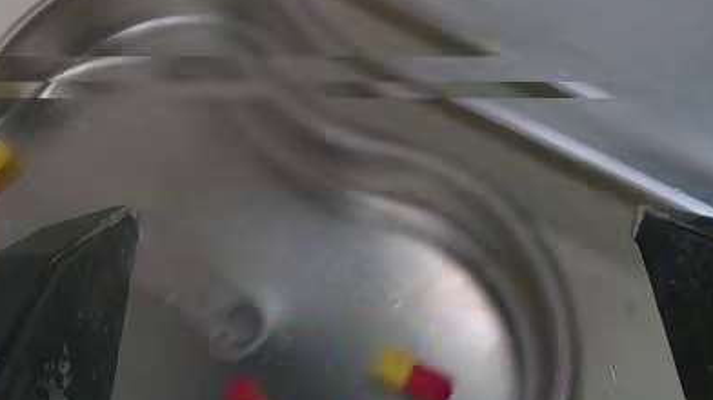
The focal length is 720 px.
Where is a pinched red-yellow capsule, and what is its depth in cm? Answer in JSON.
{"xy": [424, 384], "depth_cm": 17.0}
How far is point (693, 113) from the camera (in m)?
0.199
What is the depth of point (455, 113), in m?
0.201
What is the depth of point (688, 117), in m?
0.199
